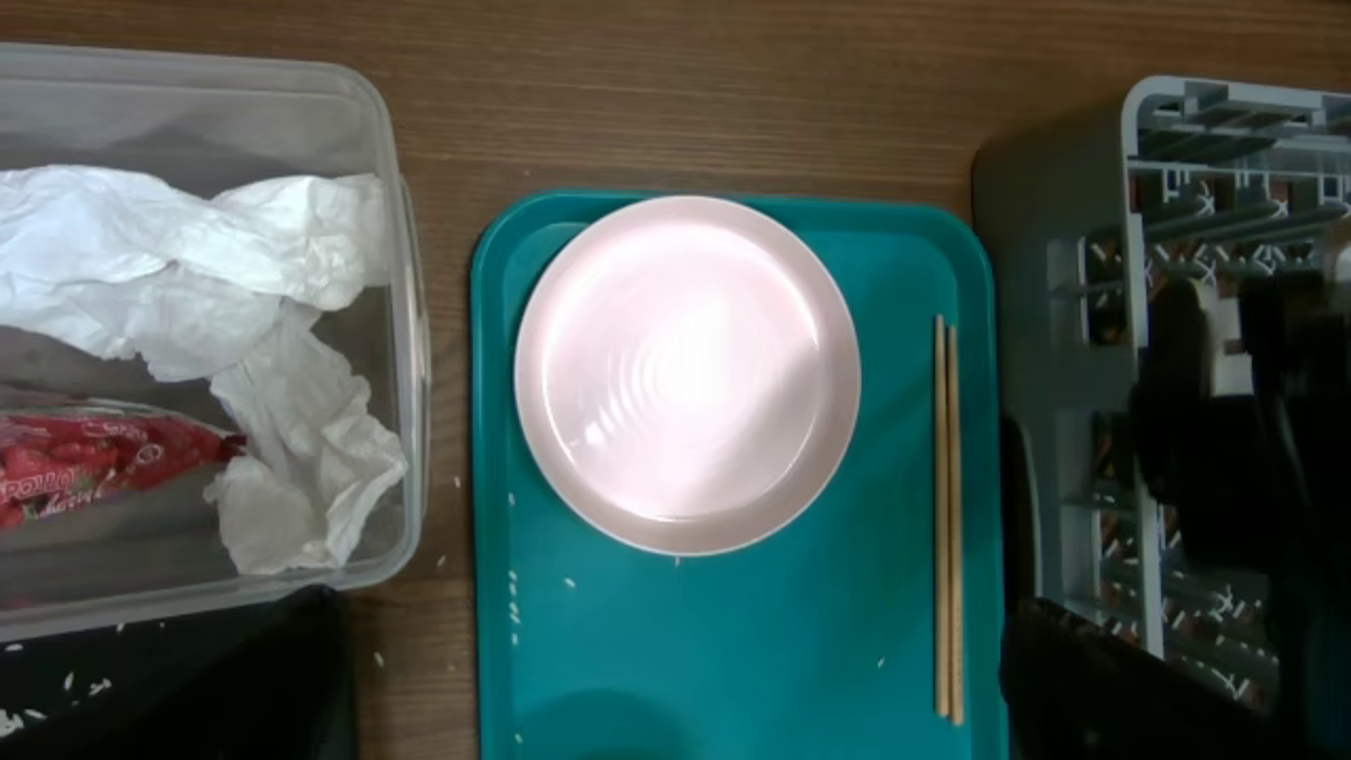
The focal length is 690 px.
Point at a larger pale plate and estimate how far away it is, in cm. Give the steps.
Position in the image: (687, 345)
Endpoints: (688, 197), (688, 554)
Size in the image = 554 - 197 = 357 px
True size: about 18.9 cm
Depth = focal length * true size / size in the image = 690 * 18.9 / 357 = 36.5 cm
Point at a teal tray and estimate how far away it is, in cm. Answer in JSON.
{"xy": [744, 655], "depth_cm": 38.3}
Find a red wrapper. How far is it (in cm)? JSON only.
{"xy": [91, 450], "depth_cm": 24.3}
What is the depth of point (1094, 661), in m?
0.076
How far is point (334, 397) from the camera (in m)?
0.279
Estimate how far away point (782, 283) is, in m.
0.380
